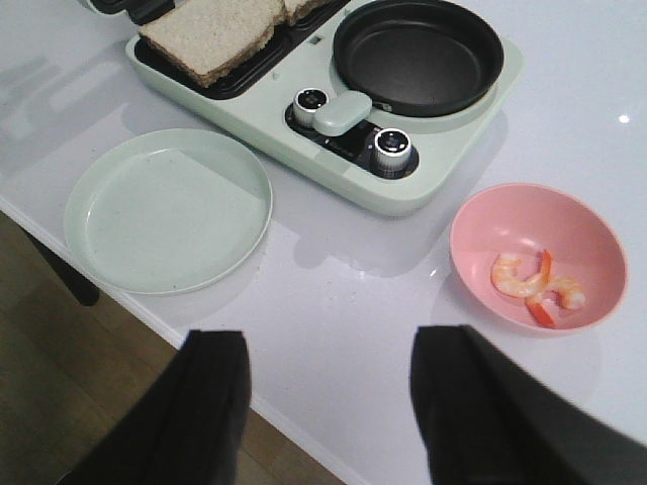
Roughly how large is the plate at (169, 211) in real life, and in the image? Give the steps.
Actual span ≈ 18.4 cm
Edge pixels: (65, 211), (271, 211)
Span in pixels = 271 - 65 = 206 px
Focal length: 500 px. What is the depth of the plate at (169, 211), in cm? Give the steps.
Distance from the camera = focal length · actual span / span in pixels = 500 · 18.4 / 206 = 44.7 cm
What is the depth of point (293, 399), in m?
0.383
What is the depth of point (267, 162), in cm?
50.5
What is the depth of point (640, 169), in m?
0.513
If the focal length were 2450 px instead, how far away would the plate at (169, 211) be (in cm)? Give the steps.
Distance from the camera = focal length · actual span / span in pixels = 2450 · 18.4 / 206 = 218.8 cm
